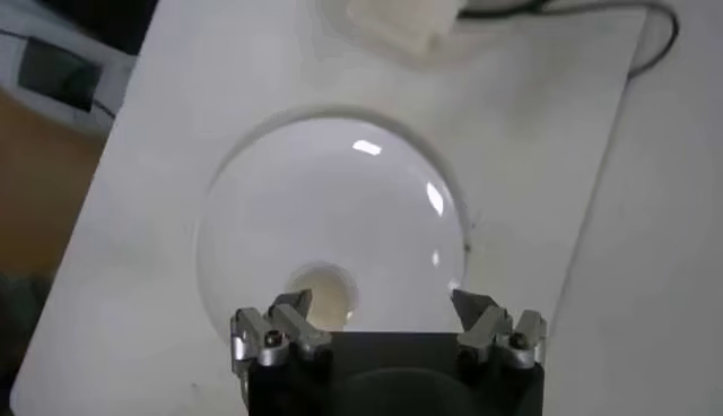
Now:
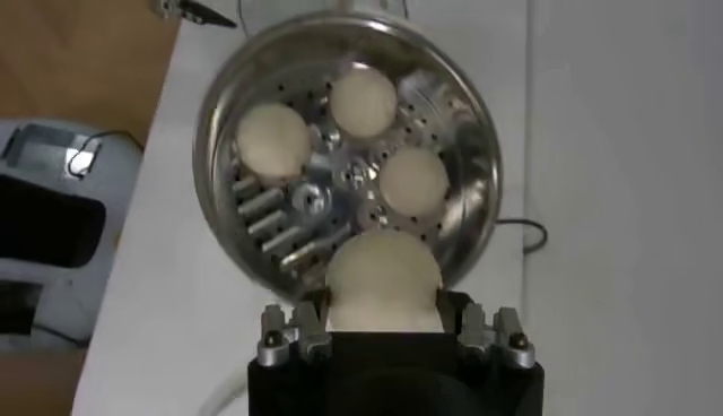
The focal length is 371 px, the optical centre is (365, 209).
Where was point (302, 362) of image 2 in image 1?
on the gripper
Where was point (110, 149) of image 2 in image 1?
out of view
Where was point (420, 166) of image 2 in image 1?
out of view
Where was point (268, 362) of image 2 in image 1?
on the gripper
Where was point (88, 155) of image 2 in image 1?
out of view
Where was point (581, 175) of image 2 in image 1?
out of view
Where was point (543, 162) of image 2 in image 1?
out of view
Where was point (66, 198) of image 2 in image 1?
out of view
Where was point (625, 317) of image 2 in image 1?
out of view
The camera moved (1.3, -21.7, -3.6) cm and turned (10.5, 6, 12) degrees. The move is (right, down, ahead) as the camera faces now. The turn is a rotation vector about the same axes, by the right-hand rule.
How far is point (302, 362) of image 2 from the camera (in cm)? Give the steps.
Same point in image 1: it moves with the camera, so can't triangulate
Depth ≈ 14.4 cm
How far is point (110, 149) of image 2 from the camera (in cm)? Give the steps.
Same point in image 1: out of view, so can't triangulate
Depth ≈ 98.1 cm
